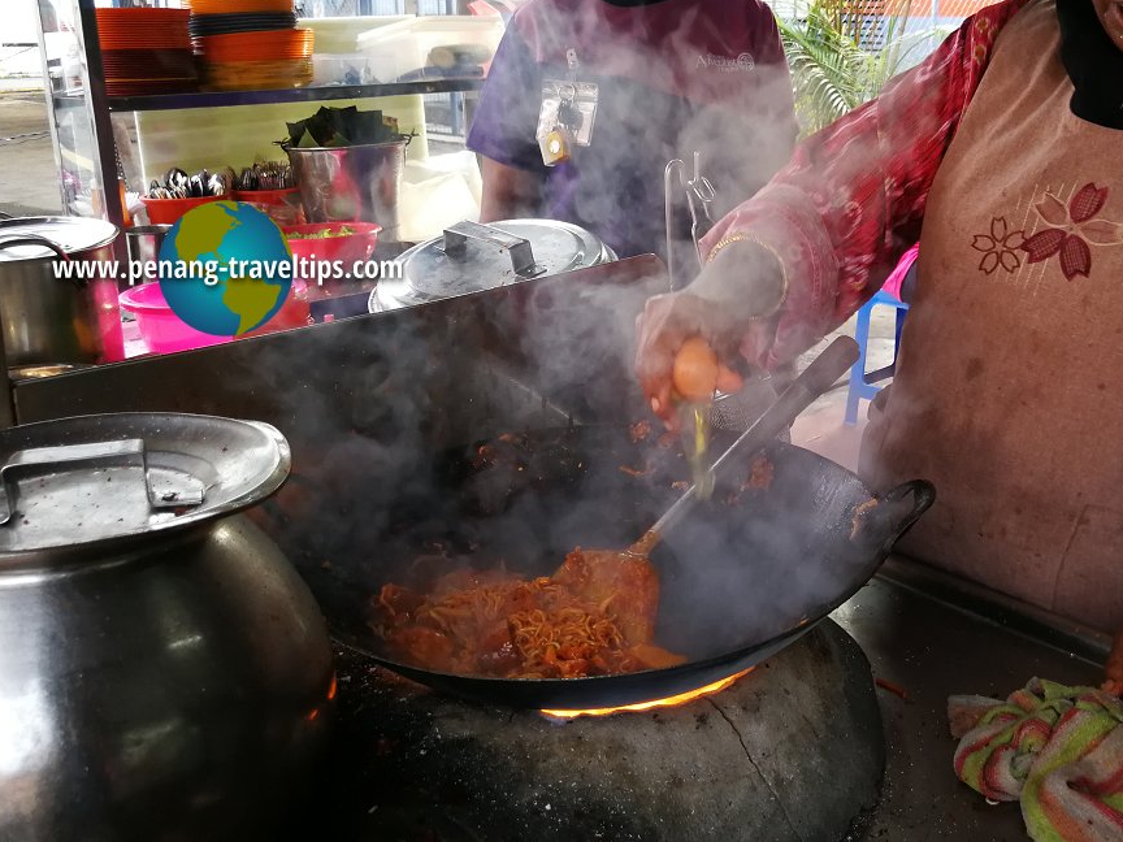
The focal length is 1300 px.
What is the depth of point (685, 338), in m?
1.205
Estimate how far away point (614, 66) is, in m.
2.112
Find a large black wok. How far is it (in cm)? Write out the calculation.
Pixel: (606, 504)
Edges: (293, 554), (924, 510)
Span in the image = sqrt((924 - 293)**2 + (554 - 510)**2) = 633 px
Physical span ~ 57.3 cm
Depth = focal length * physical span / span in the image = 1300 * 57.3 / 633 = 117.7 cm
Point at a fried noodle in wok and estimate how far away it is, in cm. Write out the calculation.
Pixel: (532, 620)
Edges: (373, 625), (657, 613)
Span in the image = sqrt((657 - 373)**2 + (625 - 613)**2) = 284 px
Physical span ~ 22.6 cm
Depth = focal length * physical span / span in the image = 1300 * 22.6 / 284 = 103.5 cm
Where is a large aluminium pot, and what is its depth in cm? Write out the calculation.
Pixel: (486, 260)
Edges: (373, 290), (597, 239)
Span in the image = sqrt((597 - 373)**2 + (290 - 239)**2) = 230 px
Physical span ~ 30.0 cm
Depth = focal length * physical span / span in the image = 1300 * 30.0 / 230 = 169.6 cm
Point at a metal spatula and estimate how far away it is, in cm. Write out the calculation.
Pixel: (762, 429)
Edges: (631, 554), (854, 339)
Span in the image = sqrt((854 - 631)**2 + (554 - 339)**2) = 310 px
Physical span ~ 28.5 cm
Depth = focal length * physical span / span in the image = 1300 * 28.5 / 310 = 119.5 cm
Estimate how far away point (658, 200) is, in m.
2.134
